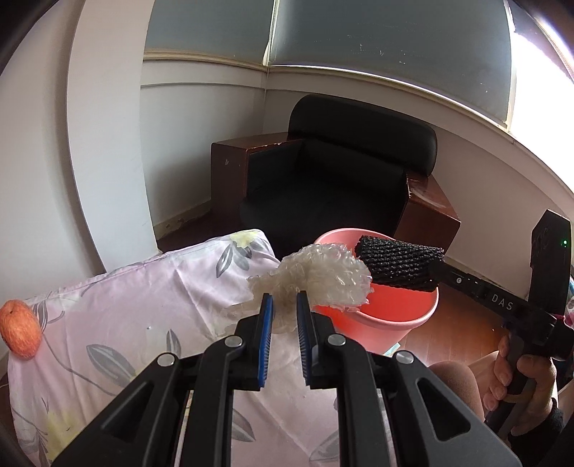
i need the depth for the surface at (327, 408)
[mm] 182 millimetres
what is distance between the surface at (135, 122) and the surface at (255, 381)
[mm] 838 millimetres
please estimate depth for the surface at (137, 280)
[mm] 270 millimetres
What's the distance from my viewpoint to the surface at (111, 277)? [mm] 254 millimetres
I'd like the distance from the camera to the surface at (429, 243). [mm] 552 millimetres
Estimate the camera's range to the surface at (255, 381). [mm] 63 millimetres
Can you tell how far the surface at (135, 122) is from the camera? [mm] 544 millimetres
What depth would a depth sensor at the camera report for the surface at (301, 218)? [mm] 751 millimetres
